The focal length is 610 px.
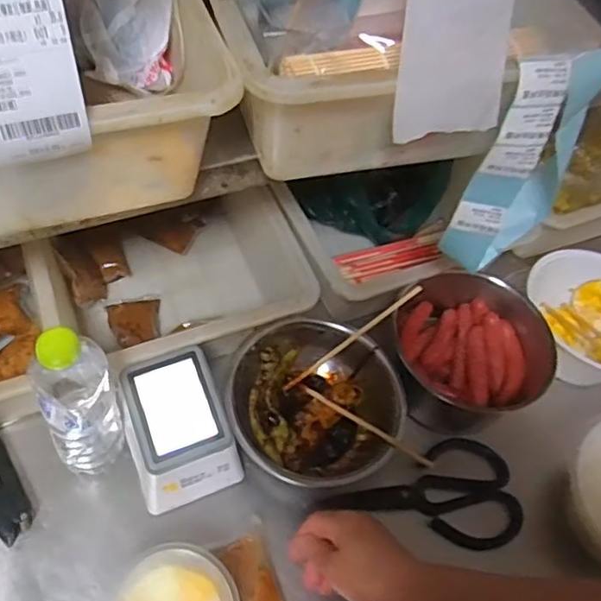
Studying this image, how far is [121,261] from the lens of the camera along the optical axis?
0.766 metres

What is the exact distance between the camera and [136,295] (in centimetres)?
76.3

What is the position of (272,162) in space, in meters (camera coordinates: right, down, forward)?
(-0.023, -0.108, 0.470)

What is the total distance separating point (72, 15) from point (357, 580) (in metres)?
0.481

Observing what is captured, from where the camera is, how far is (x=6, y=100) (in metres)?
0.305

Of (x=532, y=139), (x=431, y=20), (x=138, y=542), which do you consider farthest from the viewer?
(x=138, y=542)

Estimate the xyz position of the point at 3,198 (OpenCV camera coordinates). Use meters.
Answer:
(-0.197, -0.068, 0.386)

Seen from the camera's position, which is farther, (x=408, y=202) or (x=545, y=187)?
(x=408, y=202)

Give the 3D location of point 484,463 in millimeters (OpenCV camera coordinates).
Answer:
(197, 175, 701)

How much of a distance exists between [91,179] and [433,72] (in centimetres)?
23.5

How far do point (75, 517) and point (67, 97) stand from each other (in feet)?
1.465

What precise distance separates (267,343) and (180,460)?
18.7 cm

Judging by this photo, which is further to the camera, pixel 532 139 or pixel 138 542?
pixel 138 542

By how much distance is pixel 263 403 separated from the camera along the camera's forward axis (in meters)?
0.676

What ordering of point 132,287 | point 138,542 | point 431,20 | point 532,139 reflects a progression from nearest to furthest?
point 431,20 → point 532,139 → point 138,542 → point 132,287

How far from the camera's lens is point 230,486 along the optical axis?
632 mm

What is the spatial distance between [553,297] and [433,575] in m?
0.469

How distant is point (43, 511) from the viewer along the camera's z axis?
1.972ft

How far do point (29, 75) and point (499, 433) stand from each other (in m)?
0.665

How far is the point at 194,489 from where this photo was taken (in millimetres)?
616

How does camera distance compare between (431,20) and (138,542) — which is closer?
(431,20)

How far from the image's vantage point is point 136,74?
44.3cm

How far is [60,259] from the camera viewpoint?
0.682m
